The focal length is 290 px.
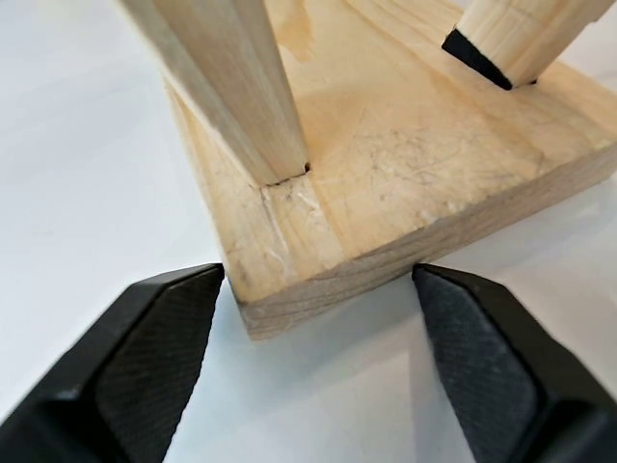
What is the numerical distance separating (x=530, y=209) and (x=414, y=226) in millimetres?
67

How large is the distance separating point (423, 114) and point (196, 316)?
9.9 centimetres

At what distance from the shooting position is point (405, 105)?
10.5 centimetres

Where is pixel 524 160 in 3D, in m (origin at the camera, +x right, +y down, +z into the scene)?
(0.064, -0.028, 0.089)

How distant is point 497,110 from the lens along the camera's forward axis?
10.0cm

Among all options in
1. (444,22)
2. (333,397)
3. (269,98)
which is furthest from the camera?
(444,22)

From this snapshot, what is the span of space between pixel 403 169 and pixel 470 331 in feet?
0.168

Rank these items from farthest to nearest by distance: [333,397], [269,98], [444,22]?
[444,22], [333,397], [269,98]

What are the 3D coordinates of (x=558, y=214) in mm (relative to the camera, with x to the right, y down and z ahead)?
(98, -15, 118)

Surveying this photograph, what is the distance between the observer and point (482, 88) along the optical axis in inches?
4.18

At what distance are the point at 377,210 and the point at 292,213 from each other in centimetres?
2.5

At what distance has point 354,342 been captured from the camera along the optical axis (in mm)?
99

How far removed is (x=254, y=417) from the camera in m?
0.089

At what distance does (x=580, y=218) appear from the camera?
11.7 cm

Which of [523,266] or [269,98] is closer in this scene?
[269,98]

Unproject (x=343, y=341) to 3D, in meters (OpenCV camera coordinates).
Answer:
(0.010, 0.030, 0.099)

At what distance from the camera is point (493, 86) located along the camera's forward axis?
0.107 metres

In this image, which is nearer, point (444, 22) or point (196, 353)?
point (196, 353)

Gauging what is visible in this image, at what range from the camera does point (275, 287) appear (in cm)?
7.6

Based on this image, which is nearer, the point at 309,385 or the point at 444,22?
the point at 309,385

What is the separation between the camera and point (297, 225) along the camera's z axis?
0.085 m

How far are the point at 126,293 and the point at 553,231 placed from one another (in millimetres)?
146

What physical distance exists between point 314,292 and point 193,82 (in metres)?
0.059
